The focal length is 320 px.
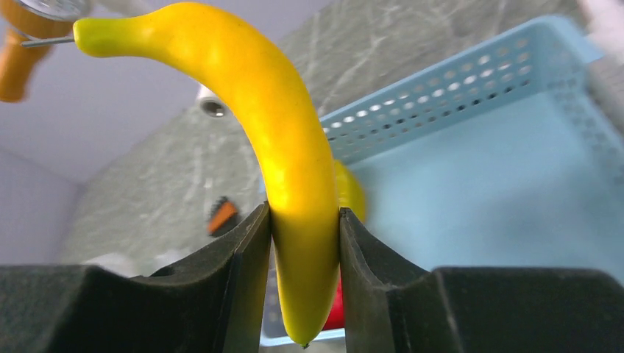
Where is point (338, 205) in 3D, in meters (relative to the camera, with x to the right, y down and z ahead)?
(0.009, 0.013, 0.135)

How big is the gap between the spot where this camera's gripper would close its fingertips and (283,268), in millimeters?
27

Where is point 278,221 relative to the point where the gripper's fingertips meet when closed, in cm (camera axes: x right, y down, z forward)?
(-1.0, 0.0, -1.9)

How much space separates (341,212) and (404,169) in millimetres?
229

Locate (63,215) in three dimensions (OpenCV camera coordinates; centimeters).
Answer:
(-67.2, 10.6, 83.5)

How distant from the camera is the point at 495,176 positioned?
0.294 m

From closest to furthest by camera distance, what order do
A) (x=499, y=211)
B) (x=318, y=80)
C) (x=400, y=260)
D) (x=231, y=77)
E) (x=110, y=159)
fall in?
(x=400, y=260) → (x=231, y=77) → (x=499, y=211) → (x=318, y=80) → (x=110, y=159)

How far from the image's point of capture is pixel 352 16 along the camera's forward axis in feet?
1.838

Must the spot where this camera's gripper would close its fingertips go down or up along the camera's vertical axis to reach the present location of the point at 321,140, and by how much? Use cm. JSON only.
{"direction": "up", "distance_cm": 3.2}

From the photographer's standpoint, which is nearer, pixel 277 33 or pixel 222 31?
pixel 222 31

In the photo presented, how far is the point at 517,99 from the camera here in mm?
314

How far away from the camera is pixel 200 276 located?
0.225 ft

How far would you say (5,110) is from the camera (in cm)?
71.2

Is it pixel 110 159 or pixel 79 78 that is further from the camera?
pixel 110 159

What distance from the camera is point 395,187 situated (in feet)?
1.130

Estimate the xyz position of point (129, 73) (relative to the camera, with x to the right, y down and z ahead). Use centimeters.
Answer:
(-40.8, -21.9, 68.4)

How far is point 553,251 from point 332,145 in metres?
0.224

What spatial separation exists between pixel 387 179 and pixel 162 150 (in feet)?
1.842

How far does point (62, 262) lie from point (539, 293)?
36.79 inches

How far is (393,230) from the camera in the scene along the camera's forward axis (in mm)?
323

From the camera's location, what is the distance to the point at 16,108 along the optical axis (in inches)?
27.99

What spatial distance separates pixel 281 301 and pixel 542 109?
302mm

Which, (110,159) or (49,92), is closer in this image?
(49,92)

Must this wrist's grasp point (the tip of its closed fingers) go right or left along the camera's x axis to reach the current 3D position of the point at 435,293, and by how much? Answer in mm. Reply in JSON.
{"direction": "right", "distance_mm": 19}

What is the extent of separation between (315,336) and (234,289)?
82 millimetres

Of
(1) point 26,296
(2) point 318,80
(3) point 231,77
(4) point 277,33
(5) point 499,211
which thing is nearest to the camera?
(1) point 26,296

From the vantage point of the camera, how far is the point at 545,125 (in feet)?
0.956
